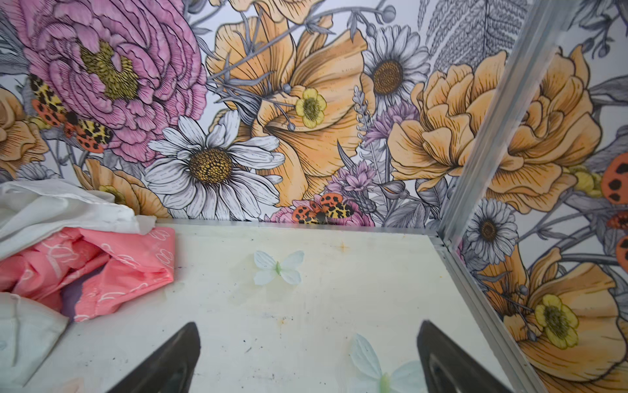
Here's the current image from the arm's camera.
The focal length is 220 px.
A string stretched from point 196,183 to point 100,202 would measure 7.0 in.
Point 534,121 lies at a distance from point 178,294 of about 25.6 in.
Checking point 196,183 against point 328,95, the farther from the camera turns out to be point 196,183.
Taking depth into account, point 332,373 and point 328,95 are 16.5 in apart.
